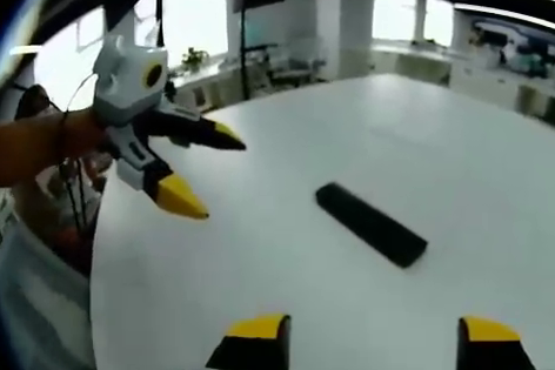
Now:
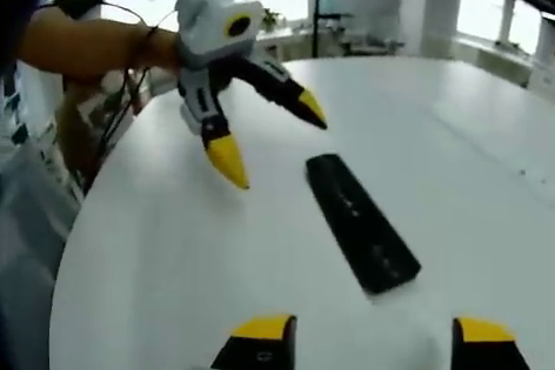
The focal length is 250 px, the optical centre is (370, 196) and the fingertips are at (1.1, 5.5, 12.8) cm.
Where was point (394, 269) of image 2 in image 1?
[405, 249]
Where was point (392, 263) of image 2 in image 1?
[403, 244]
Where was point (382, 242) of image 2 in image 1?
[390, 230]
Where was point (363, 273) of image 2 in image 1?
[389, 254]
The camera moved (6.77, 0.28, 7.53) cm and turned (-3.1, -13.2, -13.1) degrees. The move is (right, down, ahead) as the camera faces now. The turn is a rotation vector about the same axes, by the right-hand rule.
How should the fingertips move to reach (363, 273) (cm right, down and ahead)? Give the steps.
Same point in image 1: (389, 254)
Lens distortion: small
Corrected for the turn = (389, 254) rotated by (3.1, 13.2, 13.1) degrees = (435, 251)
Parallax in x = 435 - 363 = 72 px
Pixels from centre = 435 - 370 = 65 px
Depth = (focal length · move right - pixels from centre · move ahead) / parallax = (250 · 6.77 - 65 · 7.53) / 72 = (1692.5 - 489.45) / 72 = 1203.05 / 72 = 16.7 cm
Right of the camera ≈ -0.5 cm
Down from the camera ≈ 5.3 cm
From the fingertips = (right, down, depth) - fingertips = (-0.5, 5.3, 16.7) - (1.1, 5.5, 12.8) = (-1.6, -0.2, 3.9) cm
Between the fingers? no
